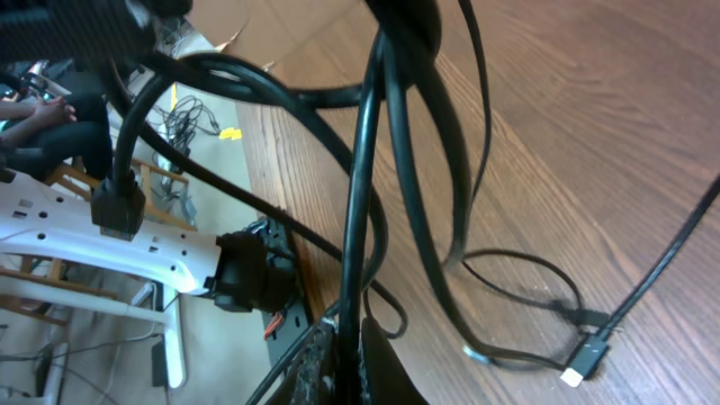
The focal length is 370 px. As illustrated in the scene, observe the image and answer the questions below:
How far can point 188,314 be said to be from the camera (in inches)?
71.43

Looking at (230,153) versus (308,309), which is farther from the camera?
(230,153)

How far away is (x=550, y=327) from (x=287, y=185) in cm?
46.5

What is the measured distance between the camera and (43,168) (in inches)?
59.46

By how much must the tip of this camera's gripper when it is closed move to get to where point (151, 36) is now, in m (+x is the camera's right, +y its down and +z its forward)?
(-0.035, -0.063, -0.032)

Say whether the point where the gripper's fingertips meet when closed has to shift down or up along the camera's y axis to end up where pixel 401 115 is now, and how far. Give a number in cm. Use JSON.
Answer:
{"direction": "up", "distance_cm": 5.4}

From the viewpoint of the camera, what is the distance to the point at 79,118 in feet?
5.83

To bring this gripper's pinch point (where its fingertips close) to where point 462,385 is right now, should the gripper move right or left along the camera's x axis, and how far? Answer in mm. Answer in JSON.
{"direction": "right", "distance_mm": 115}

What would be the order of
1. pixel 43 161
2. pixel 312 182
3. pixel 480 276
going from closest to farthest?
1. pixel 480 276
2. pixel 312 182
3. pixel 43 161

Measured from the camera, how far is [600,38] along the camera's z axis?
0.50 m

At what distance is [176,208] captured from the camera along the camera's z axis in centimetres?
229.0

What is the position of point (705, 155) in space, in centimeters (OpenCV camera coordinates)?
(36.7, -4.7, 38.1)

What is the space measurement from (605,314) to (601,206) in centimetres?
11.9

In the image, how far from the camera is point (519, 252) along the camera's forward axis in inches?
16.79

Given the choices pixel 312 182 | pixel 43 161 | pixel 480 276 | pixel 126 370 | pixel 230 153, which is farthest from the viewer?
pixel 230 153

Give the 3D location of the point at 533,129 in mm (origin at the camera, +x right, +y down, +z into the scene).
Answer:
(235, -94, 484)

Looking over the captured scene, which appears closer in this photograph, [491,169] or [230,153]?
[491,169]

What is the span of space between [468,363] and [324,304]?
206mm

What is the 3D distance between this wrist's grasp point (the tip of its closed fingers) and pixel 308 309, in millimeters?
440

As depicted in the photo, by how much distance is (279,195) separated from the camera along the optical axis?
66.3cm

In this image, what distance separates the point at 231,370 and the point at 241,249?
1.37 metres

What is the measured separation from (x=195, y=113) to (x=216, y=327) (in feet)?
5.75

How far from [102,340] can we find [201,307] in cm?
77.3

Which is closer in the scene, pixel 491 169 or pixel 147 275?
pixel 147 275

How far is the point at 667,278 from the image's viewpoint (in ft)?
1.15

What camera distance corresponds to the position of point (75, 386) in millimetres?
2001

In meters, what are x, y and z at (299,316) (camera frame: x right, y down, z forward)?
(-0.078, 0.158, 0.498)
